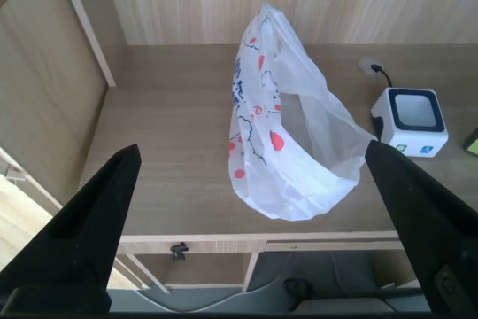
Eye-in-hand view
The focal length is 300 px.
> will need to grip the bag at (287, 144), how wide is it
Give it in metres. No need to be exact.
approximately 0.28 m
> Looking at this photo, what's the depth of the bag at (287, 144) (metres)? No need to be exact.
approximately 0.39 m
